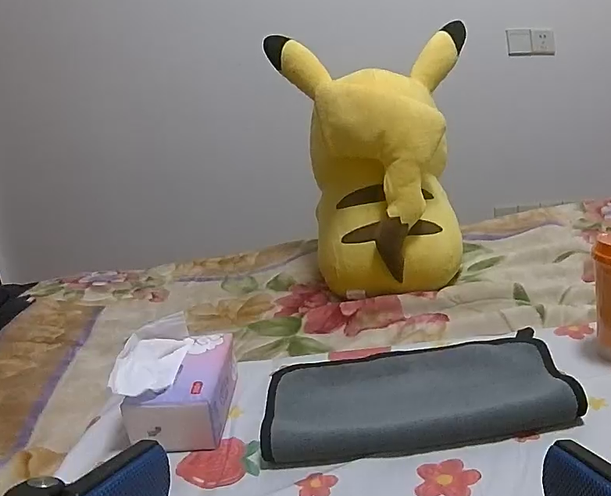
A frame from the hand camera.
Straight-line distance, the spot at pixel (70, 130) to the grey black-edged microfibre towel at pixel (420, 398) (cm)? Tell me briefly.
171.0 centimeters

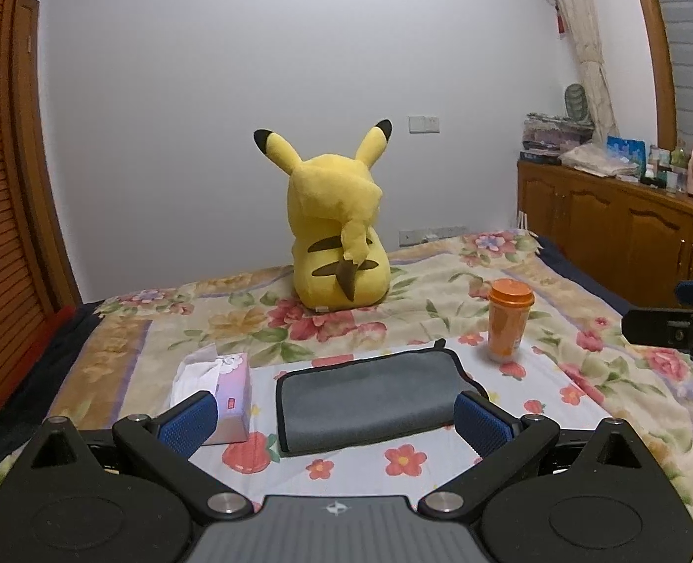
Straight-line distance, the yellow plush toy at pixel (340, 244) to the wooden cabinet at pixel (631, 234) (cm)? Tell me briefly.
127.3 centimeters

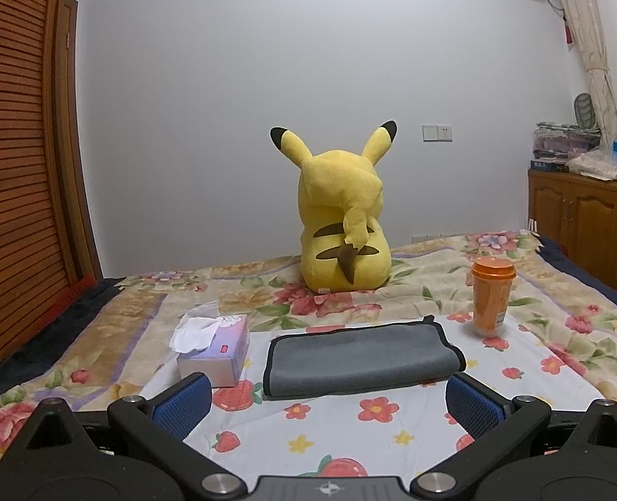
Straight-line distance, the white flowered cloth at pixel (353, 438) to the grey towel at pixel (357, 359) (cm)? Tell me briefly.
16.2 centimeters

